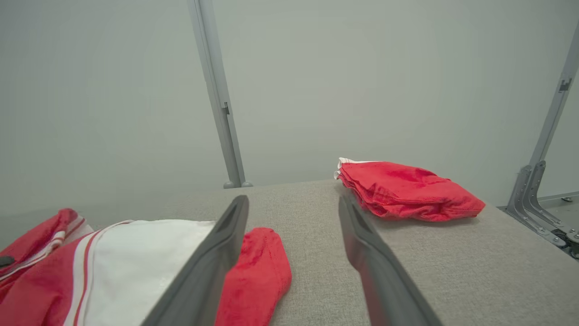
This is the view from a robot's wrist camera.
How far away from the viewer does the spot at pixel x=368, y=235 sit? roughly 8.0 centimetres
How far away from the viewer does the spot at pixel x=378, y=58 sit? roughly 60.1 centimetres
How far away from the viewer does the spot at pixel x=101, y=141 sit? roughly 71.7 centimetres
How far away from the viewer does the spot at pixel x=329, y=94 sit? roughly 64.5 centimetres
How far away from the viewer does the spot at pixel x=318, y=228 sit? roughly 29.8 centimetres
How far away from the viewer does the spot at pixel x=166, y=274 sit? roughly 19.7 centimetres
